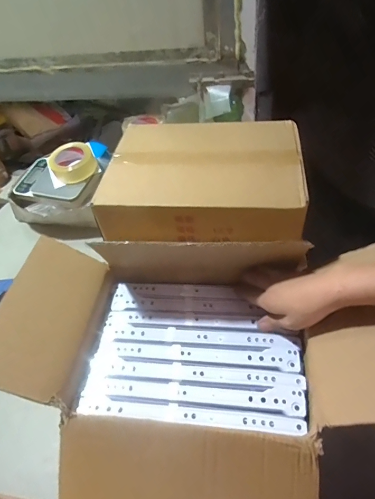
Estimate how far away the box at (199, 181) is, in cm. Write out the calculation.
Endpoints: (94, 193), (308, 193)
Actual span ≈ 36.1 cm
Apparent span = 308 − 94 = 214 px
Focal length ≈ 350 px
Depth = focal length × actual span ÷ apparent span = 350 × 36.1 ÷ 214 = 59.0 cm
